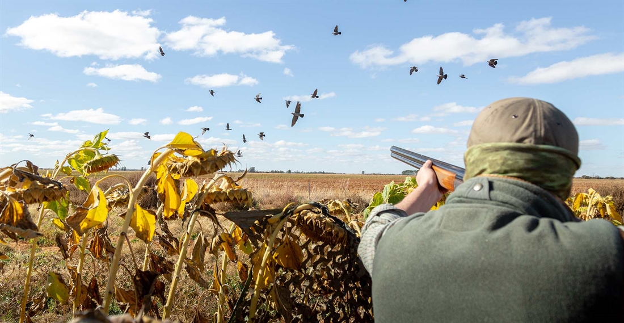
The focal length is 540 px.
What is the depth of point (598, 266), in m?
0.83
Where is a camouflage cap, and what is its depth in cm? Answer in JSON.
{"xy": [524, 125], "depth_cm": 97.0}
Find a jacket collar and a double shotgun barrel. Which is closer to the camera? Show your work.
Jacket collar: at (512, 197), depth: about 92.8 cm
Double shotgun barrel: at (438, 167), depth: about 148.1 cm
Comparison: 92.8 < 148.1
Closer: jacket collar
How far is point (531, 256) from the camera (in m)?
0.85
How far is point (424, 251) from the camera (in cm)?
94.1
